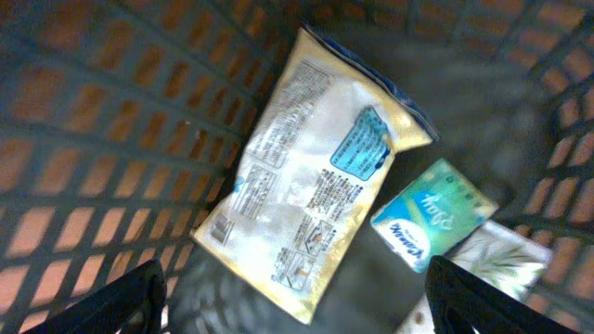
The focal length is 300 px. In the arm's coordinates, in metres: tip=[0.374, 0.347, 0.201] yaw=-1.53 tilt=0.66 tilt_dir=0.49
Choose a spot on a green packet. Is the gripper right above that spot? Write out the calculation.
Green packet: pixel (432, 216)
Spot straight below the gripper: (362, 231)
Error right in the picture ≈ 0.056 m
Error up in the picture ≈ 0.015 m
Picture right, in the arm's axes = (cos(yaw), sin(yaw)) = (cos(-1.53), sin(-1.53)) = (0.041, -0.999)
Picture up, in the arm's axes = (-sin(yaw), cos(yaw)) = (0.999, 0.041)
Move = error right · picture right + error up · picture up = 0.056 · (0.041, -0.999) + 0.015 · (0.999, 0.041) = (0.017, -0.055) m
Goal = tip + move = (0.374, 0.347) + (0.017, -0.055) = (0.391, 0.292) m
Length of the move = √(0.017² + (-0.055)²) = 0.058 m
Lined up (within 0.02 m)? 0.058 ≥ 0.02, so no
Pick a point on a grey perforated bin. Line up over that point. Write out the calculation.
Grey perforated bin: pixel (139, 77)
Spot straight below the gripper: (362, 231)
Error right in the picture ≈ -0.111 m
Error up in the picture ≈ 0.096 m
Picture right, in the arm's axes = (cos(yaw), sin(yaw)) = (cos(-1.53), sin(-1.53)) = (0.041, -0.999)
Picture up, in the arm's axes = (-sin(yaw), cos(yaw)) = (0.999, 0.041)
Move = error right · picture right + error up · picture up = -0.111 · (0.041, -0.999) + 0.096 · (0.999, 0.041) = (0.091, 0.115) m
Goal = tip + move = (0.374, 0.347) + (0.091, 0.115) = (0.465, 0.462) m
Length of the move = √(0.091² + 0.115²) = 0.147 m
Already lined up (within 0.02 m)? 0.147 ≥ 0.02, so no
